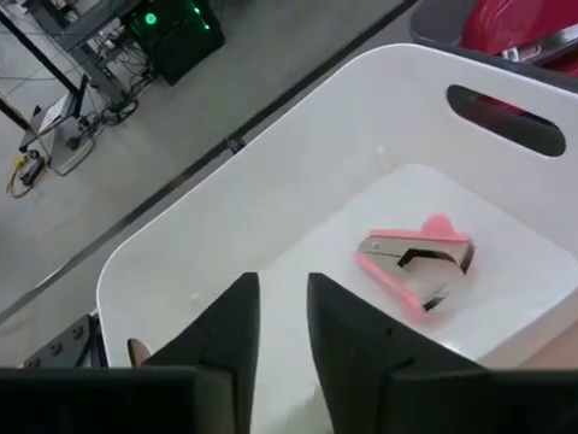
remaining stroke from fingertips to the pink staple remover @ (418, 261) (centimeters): 7.3
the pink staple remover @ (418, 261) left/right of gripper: right
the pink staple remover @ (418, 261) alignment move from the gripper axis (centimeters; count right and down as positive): 7.1, 2.6
